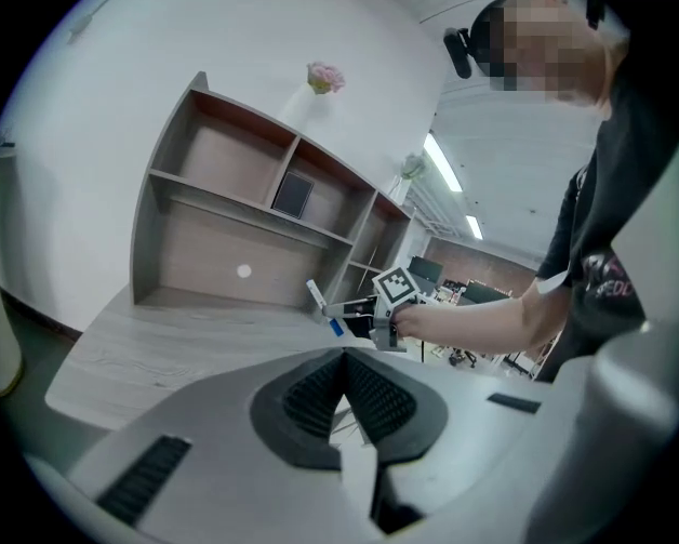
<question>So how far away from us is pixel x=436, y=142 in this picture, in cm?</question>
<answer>129.2 centimeters</answer>
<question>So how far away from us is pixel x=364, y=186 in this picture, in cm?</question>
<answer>52.4 centimeters</answer>
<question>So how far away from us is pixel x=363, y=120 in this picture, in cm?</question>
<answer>52.4 centimeters</answer>
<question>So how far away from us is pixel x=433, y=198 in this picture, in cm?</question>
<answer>317.7 centimeters</answer>
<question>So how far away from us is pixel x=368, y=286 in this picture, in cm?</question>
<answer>78.1 centimeters</answer>
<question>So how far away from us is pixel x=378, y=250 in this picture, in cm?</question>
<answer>76.7 centimeters</answer>
